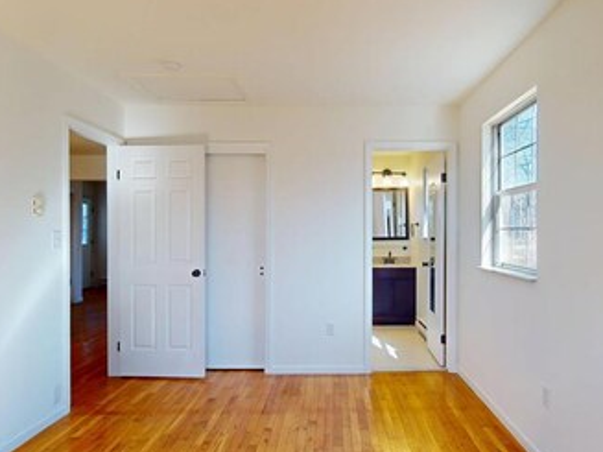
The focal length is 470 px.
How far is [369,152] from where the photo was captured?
164 inches

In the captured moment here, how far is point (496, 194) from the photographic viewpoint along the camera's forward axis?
334 cm

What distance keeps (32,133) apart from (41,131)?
0.32 ft

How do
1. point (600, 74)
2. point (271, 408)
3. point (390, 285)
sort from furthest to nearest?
point (390, 285), point (271, 408), point (600, 74)

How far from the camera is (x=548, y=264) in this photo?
7.74ft

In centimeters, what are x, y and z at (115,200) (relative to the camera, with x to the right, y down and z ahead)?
(-159, -22, 424)

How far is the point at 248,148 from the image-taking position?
4.26 metres

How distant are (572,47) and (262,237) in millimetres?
2902

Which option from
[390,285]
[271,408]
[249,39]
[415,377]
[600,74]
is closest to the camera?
[600,74]

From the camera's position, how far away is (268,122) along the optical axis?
4240 mm

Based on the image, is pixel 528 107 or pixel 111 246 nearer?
pixel 528 107

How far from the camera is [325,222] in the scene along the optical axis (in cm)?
418

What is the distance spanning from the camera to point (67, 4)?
2.43 meters

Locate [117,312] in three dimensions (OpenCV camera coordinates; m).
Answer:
(-1.58, 0.76, 4.23)

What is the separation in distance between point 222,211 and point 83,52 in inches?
69.3

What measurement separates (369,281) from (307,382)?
3.32 feet

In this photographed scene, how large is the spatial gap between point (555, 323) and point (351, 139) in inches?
95.2

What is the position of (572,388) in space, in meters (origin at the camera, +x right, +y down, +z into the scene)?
(1.26, 0.75, 2.11)

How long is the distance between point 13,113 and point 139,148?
1350 mm

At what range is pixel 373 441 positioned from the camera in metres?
2.79

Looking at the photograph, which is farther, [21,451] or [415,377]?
[415,377]

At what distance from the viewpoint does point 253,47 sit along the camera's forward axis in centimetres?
288

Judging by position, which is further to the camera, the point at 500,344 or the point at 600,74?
the point at 500,344
